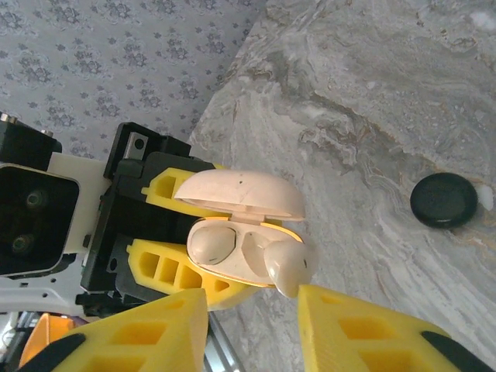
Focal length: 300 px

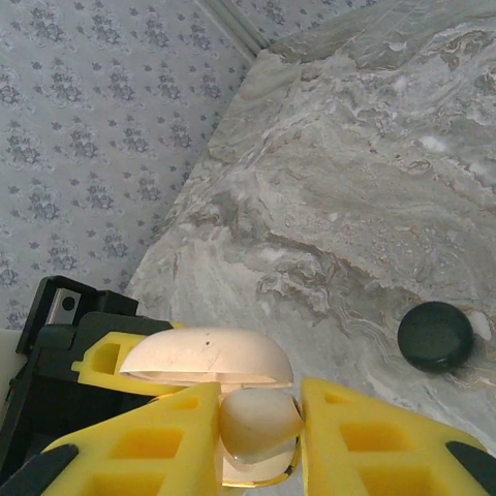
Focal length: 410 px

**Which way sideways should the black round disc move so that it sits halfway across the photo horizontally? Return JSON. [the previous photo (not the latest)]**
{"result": "left"}

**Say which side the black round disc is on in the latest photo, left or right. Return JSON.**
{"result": "right"}

